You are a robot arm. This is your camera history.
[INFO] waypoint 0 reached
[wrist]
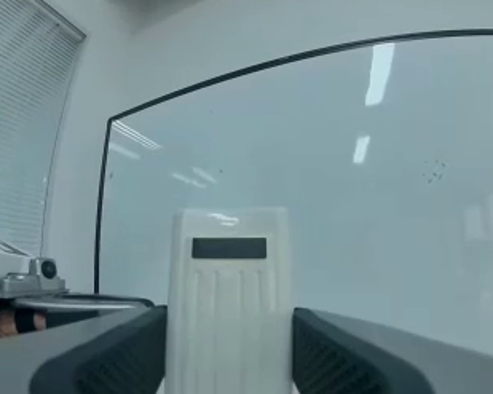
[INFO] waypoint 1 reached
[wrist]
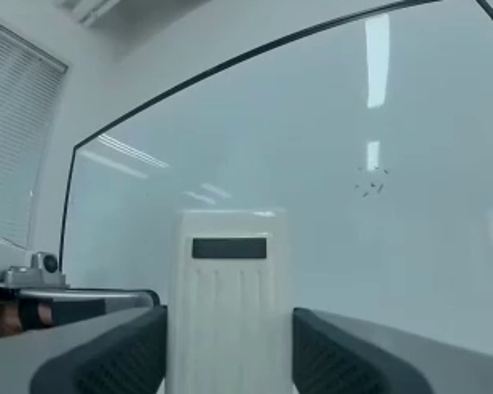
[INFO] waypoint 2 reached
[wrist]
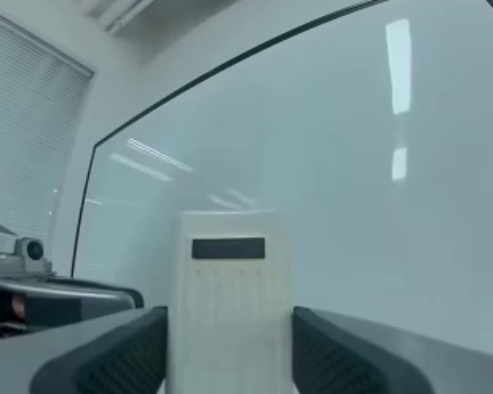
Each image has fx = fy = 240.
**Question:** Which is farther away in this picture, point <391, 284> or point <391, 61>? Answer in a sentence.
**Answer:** Out of point <391, 284> and point <391, 61>, the one further from the camera is point <391, 61>.

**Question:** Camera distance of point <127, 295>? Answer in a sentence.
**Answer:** Measured from the camera, point <127, 295> is 14.9 centimeters away.

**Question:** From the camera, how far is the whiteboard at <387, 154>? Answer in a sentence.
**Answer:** The depth of the whiteboard at <387, 154> is 31.2 centimeters.

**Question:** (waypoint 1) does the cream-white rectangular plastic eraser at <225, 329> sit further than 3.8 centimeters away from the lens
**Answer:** yes

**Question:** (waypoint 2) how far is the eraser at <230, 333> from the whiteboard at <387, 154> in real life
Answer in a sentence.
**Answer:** distance from the whiteboard at <387, 154> to the eraser at <230, 333> is roughly 32.1 centimeters

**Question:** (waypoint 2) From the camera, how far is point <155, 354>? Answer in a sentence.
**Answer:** In camera coordinates, point <155, 354> has a depth of 8.3 centimeters.

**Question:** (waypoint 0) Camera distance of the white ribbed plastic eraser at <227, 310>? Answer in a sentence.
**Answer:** The camera is separated from the white ribbed plastic eraser at <227, 310> by 9.2 centimeters.

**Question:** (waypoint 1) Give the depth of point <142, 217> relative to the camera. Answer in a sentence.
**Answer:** The distance between the lens and point <142, 217> is 52.0 centimeters.

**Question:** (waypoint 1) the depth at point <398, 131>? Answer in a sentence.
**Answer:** From the look of it, point <398, 131> is 33.6 centimeters from the camera.

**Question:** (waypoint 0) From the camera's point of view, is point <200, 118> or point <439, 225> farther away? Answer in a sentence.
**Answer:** Between point <439, 225> and point <200, 118>, the one lying at greater depth is point <200, 118>.

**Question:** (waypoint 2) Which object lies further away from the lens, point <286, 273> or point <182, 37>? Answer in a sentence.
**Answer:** Between point <182, 37> and point <286, 273>, the one that lies farther from the camera is point <182, 37>.

